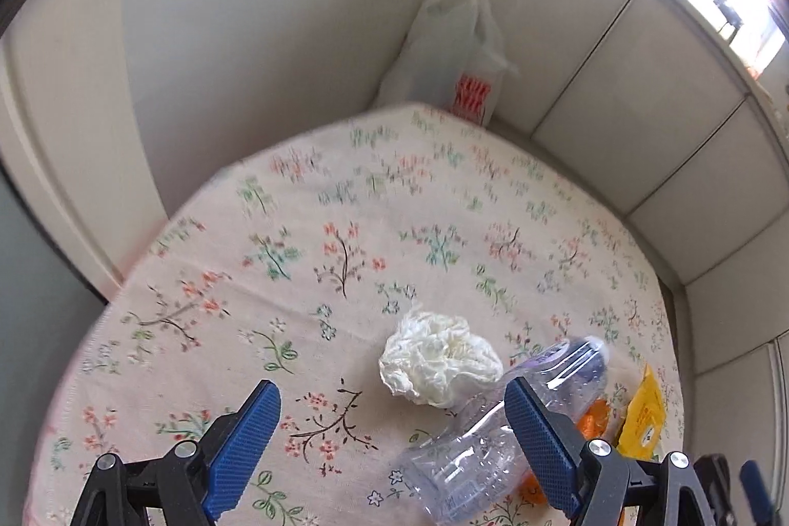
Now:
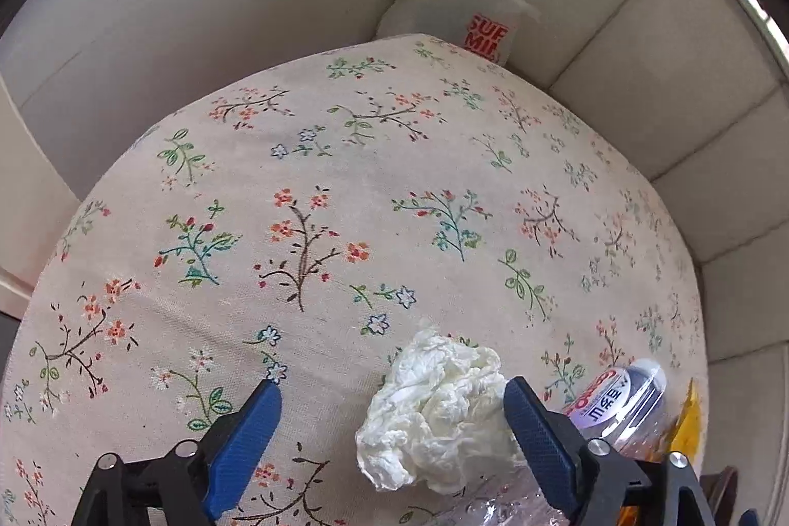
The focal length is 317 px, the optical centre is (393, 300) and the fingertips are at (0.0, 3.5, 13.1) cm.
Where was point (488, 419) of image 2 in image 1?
[464, 358]
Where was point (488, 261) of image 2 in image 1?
[464, 272]
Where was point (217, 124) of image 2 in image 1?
[277, 175]
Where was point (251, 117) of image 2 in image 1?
[301, 171]
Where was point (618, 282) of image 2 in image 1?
[571, 288]
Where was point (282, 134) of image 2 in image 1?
[324, 185]
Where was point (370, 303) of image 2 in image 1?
[387, 294]
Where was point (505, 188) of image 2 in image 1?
[478, 223]
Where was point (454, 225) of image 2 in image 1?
[440, 248]
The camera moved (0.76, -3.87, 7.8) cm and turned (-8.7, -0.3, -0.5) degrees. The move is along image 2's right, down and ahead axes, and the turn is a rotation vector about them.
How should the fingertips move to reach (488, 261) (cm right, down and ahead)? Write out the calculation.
Match in image 1: (464, 272)
Lens distortion: small
With the camera's turn undone = (464, 272) rotated by (8.7, 0.3, 0.5) degrees = (468, 223)
Parallax in y = 223 - 261 = -38 px
Pixels from centre = 223 - 300 = -77 px
Depth = (focal length * move down - pixels from centre * move ahead) / parallax = (317 * (-3.87) - (-77) * 7.8) / (-38) = (-1226.79 - (-600.6)) / (-38) = -626.19 / (-38) = 16.5 cm
Right of the camera ≈ 5.2 cm
Down from the camera ≈ -2.1 cm
From the fingertips = (right, down, depth) - fingertips = (5.2, -2.1, 16.5) - (0.0, 3.5, 13.1) = (5.2, -5.6, 3.4) cm
If I closed now, would that point be between the fingertips? no
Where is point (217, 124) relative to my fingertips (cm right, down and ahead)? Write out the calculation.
Match in image 1: (277, 175)
Lens distortion: too large to triangulate
Estimated depth ≈ 14.2 cm
Right of the camera ≈ -10.2 cm
Down from the camera ≈ -10.2 cm
From the fingertips = (right, down, depth) - fingertips = (-10.2, -10.2, 14.2) - (0.0, 3.5, 13.1) = (-10.2, -13.7, 1.1) cm
If I closed now, would that point be between the fingertips? no
